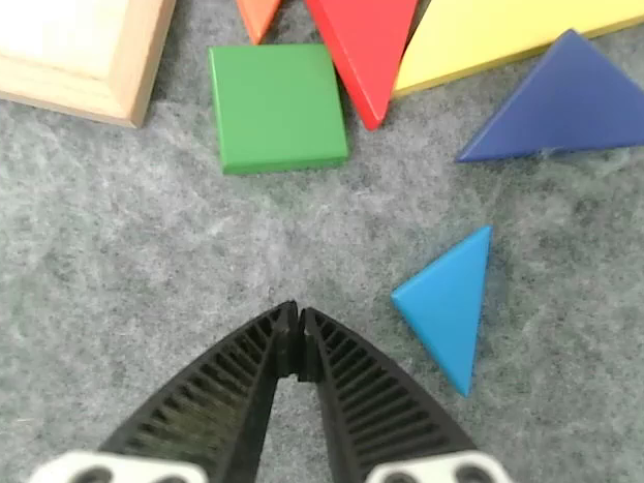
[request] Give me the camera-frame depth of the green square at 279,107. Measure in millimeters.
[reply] 131 mm
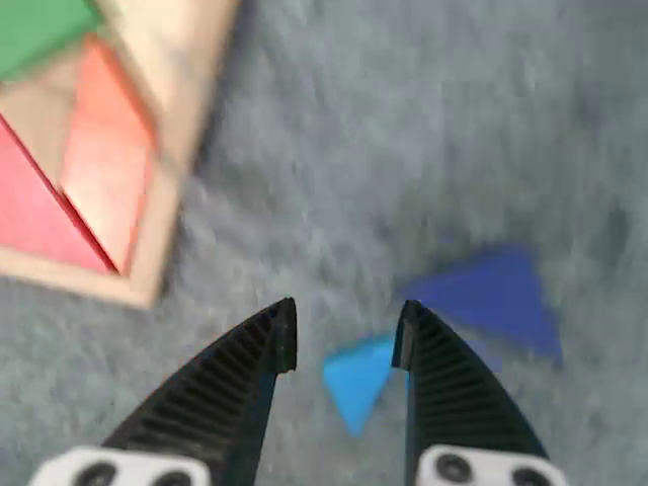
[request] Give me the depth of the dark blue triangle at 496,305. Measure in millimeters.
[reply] 164 mm
